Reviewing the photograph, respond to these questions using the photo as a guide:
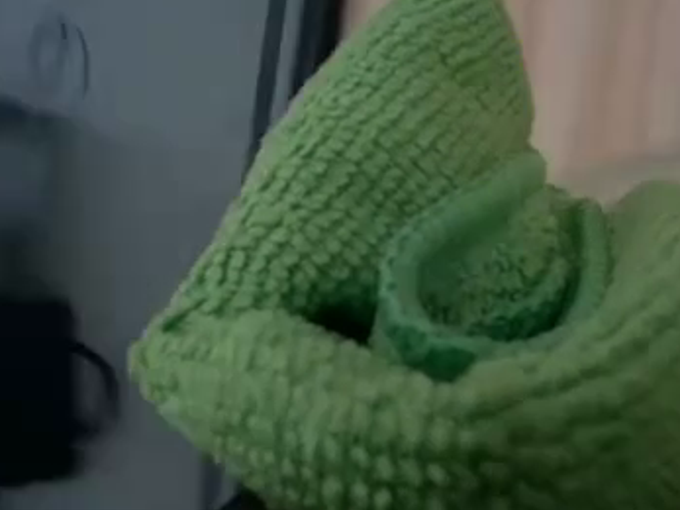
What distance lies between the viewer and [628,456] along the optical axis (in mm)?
57

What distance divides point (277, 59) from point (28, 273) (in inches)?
88.90

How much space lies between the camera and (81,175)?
2.181 metres

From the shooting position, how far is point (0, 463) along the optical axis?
6.589ft

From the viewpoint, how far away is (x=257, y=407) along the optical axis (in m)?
0.066

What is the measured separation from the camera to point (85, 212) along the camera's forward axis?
2150 millimetres

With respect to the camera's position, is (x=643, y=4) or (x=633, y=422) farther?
(x=643, y=4)

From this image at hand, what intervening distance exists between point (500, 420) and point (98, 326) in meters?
2.203

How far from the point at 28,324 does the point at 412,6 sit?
90.29 inches

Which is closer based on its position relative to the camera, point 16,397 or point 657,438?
point 657,438

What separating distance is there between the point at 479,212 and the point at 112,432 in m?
2.157

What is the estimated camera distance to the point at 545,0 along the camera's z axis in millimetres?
302

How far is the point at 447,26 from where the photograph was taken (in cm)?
8.3

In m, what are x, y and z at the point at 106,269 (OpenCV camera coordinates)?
(-0.724, 0.049, 2.066)

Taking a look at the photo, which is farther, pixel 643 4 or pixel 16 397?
pixel 16 397

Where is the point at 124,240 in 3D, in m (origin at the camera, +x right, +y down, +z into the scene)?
(-0.649, -0.042, 2.008)

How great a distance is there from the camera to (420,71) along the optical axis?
0.081 meters
